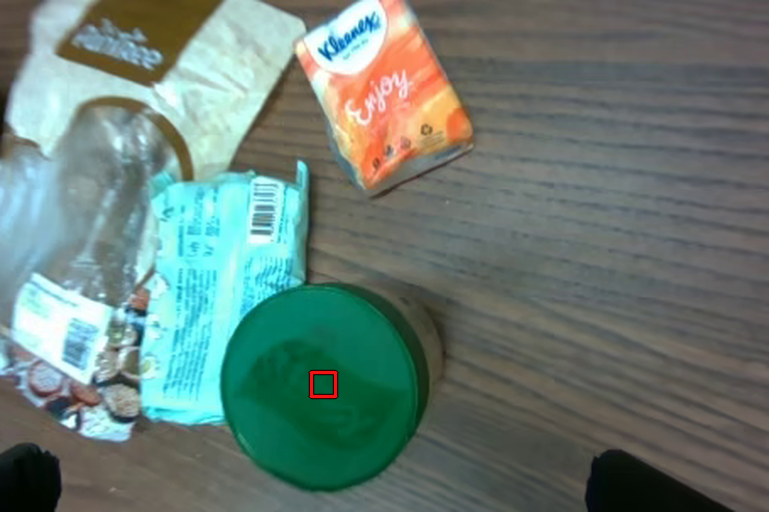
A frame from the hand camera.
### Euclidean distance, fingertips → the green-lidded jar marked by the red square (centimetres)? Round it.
Close to 8 centimeters.

